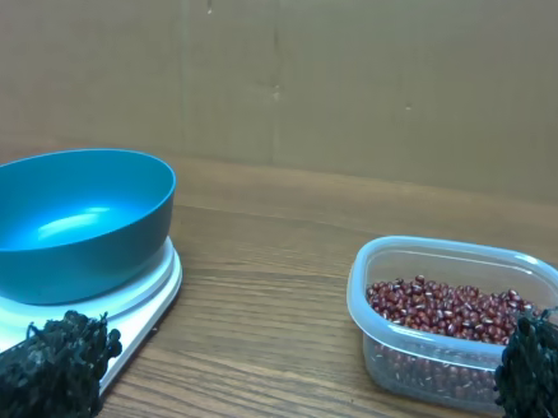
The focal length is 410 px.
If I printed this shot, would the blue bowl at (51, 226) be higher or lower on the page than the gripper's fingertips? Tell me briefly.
The blue bowl at (51, 226) is higher in the shot.
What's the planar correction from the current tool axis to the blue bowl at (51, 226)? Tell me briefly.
It's 0.238 m to the left and 0.118 m down.
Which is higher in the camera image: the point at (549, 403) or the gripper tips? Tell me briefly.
The gripper tips are higher in the camera image.
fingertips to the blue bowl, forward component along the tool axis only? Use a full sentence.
Counting only the direction the gripper points, the blue bowl is ahead of the jaw tips by 0.253 m.
